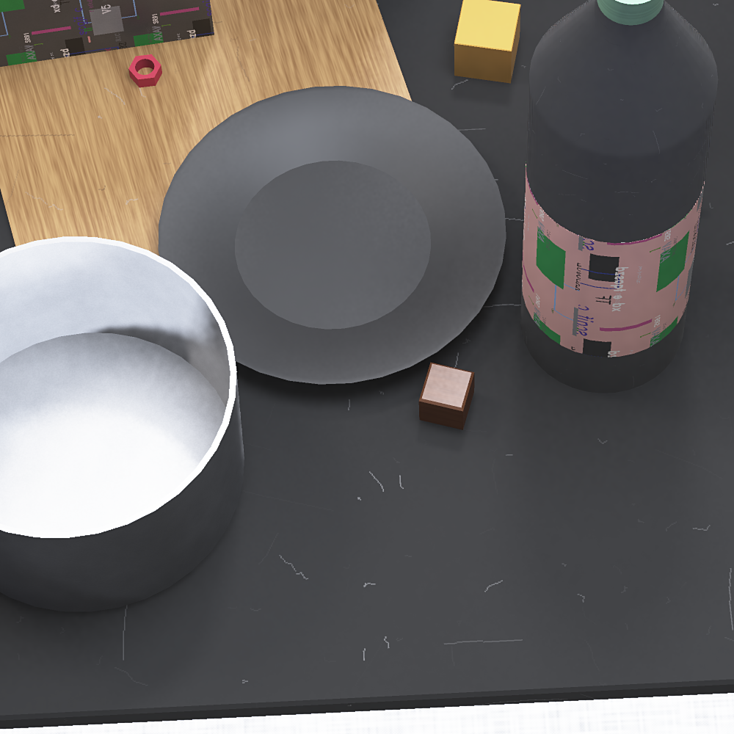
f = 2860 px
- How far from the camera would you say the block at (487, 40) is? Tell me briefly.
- 5.2 ft or so.
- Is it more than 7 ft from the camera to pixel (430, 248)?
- no
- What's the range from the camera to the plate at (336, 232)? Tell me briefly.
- Maybe 5.1 ft.
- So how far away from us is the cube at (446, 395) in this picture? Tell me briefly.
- Maybe 4.9 ft.
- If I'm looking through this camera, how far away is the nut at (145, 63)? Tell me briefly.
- About 5.3 ft.
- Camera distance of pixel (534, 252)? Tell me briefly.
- Close to 4.7 ft.
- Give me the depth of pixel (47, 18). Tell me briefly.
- Estimated at 5.2 ft.
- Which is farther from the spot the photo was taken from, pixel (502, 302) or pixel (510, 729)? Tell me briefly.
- The more distant is pixel (502, 302).
